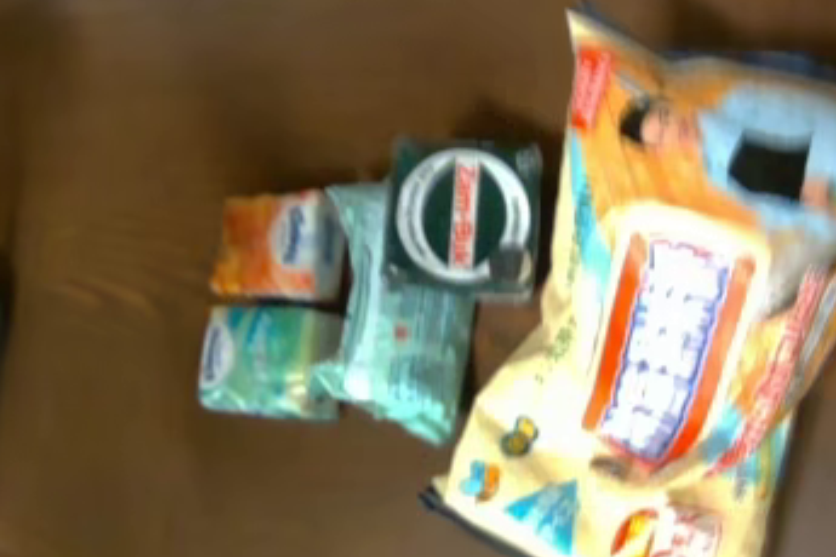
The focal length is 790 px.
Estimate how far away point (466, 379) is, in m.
0.358
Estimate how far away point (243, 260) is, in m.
0.404
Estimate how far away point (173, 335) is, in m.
0.476
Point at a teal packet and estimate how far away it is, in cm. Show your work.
Location: (393, 371)
Endpoints: (347, 308), (470, 316)
Size in pixels = √((470 − 347)² + (316 − 308)²) = 123 px
Actual size ≈ 5.4 cm
Depth = focal length × actual size / size in pixels = 790 × 5.4 / 123 = 34.7 cm
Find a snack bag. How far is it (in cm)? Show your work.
Location: (279, 250)
Endpoints: (275, 296), (282, 197)
Size in pixels = √((282 − 275)² + (296 − 197)²) = 99 px
Actual size ≈ 5.0 cm
Depth = focal length × actual size / size in pixels = 790 × 5.0 / 99 = 39.9 cm
